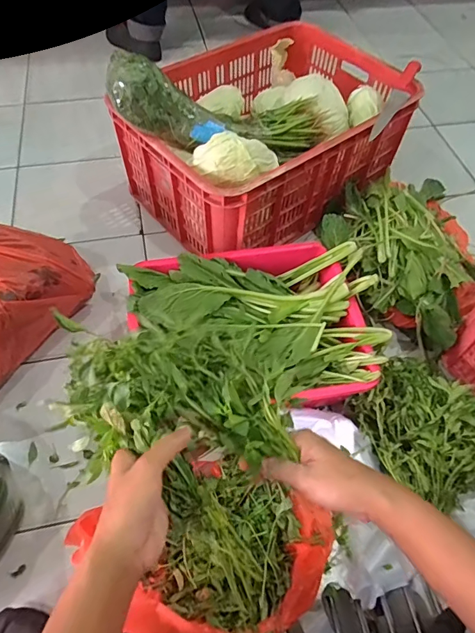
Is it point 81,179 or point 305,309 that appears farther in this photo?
point 81,179

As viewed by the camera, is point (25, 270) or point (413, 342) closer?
point (25, 270)

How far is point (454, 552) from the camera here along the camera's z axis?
0.33m

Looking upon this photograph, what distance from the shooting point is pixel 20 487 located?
0.71 meters

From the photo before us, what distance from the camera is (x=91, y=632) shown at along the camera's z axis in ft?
0.89

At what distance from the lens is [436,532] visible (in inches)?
13.10

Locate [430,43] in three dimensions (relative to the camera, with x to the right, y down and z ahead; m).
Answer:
(0.762, -1.079, 1.714)

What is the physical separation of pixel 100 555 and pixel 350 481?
0.20m

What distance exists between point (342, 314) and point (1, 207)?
88.4 centimetres

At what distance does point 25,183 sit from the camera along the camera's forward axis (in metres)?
1.15

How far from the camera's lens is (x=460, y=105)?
1.61 m

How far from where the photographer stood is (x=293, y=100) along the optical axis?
0.96 meters

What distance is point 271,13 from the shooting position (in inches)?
61.71

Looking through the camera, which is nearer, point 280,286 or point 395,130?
point 280,286

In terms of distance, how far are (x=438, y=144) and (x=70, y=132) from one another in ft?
3.52

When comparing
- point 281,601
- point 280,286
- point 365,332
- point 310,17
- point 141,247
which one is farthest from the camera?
point 310,17

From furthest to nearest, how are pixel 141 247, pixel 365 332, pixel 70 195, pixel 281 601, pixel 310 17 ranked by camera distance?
pixel 310 17 → pixel 70 195 → pixel 141 247 → pixel 365 332 → pixel 281 601

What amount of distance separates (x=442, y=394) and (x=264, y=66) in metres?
0.96

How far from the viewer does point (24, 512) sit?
68.5cm

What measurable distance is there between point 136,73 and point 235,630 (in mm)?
896

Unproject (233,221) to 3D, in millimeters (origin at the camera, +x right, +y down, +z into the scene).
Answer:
(-8, -183, 834)

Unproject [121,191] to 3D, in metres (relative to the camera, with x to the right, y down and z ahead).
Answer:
(-0.302, -0.326, 1.129)

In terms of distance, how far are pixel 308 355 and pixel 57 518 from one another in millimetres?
479
